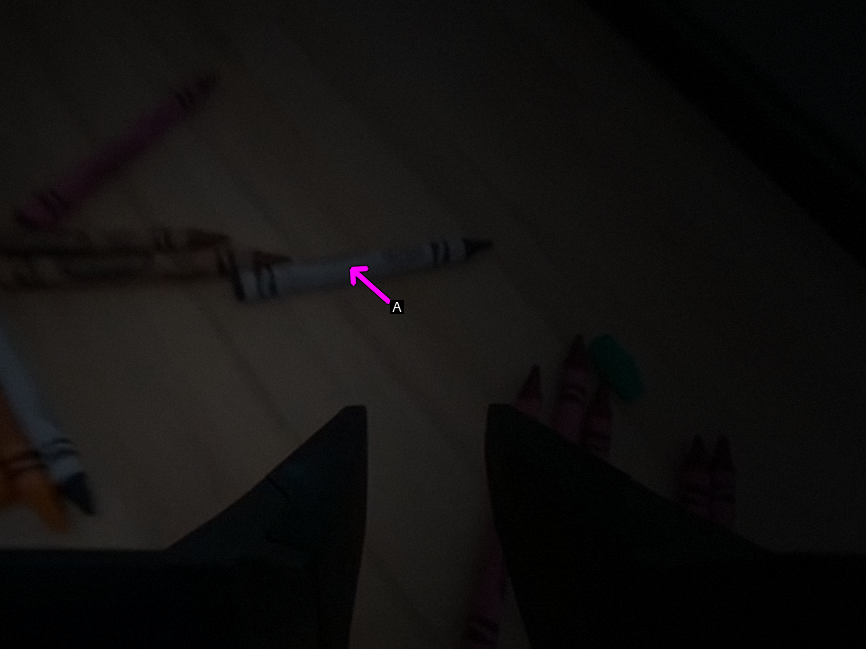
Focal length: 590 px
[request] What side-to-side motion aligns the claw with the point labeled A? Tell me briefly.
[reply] From here, 0.017 metres to the left.
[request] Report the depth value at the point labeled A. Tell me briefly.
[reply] Roughly 0.201 metres from the viewpoint.
